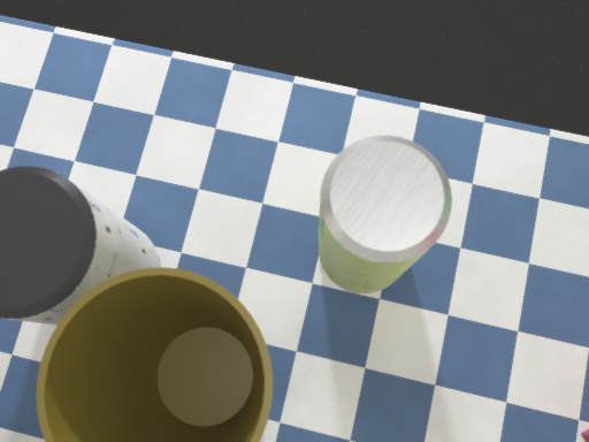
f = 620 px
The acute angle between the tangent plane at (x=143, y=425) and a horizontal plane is 82 degrees.
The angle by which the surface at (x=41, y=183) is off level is 1 degree.
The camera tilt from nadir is 12 degrees.
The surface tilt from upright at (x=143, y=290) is 8 degrees.
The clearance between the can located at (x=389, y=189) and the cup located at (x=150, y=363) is 4 centimetres.
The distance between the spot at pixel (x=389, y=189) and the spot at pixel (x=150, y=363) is 18 centimetres.
